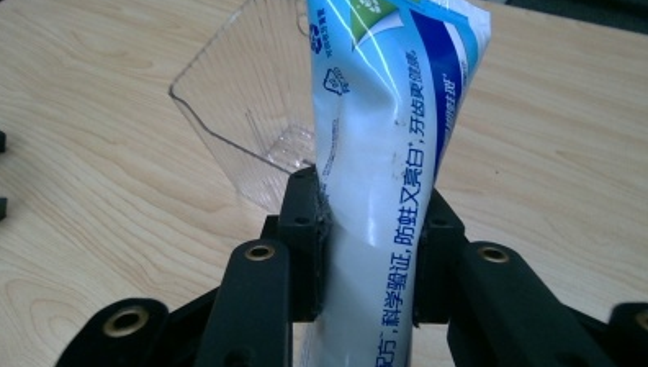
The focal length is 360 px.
> How far into the scene is the spot at (463, 174), counting from the camera? Use centimetres.
I'd say 27 centimetres.
> How far into the scene is the spot at (545, 343), counting from the camera? Use centimetres.
I'd say 5 centimetres.
> How far into the scene is the spot at (619, 264), counting from the camera? Use centimetres.
I'd say 22 centimetres.
> How far into the scene is the spot at (172, 333), counting from the camera? Use centimetres.
I'd say 6 centimetres.
> How far into the scene is the spot at (635, 233), counting from the camera? Use centimetres.
I'd say 23 centimetres.
